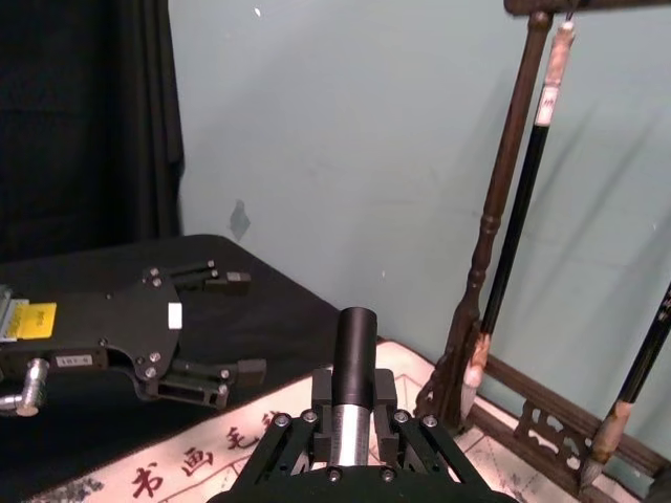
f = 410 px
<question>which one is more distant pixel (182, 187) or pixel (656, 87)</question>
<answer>pixel (182, 187)</answer>
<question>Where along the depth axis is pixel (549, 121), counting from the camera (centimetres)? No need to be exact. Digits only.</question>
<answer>22</answer>
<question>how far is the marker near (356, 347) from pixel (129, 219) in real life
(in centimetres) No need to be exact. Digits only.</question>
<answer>88</answer>
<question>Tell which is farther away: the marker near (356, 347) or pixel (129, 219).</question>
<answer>pixel (129, 219)</answer>
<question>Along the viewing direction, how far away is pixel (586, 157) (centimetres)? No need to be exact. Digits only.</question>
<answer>32</answer>
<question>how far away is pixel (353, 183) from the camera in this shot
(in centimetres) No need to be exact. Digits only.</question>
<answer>51</answer>
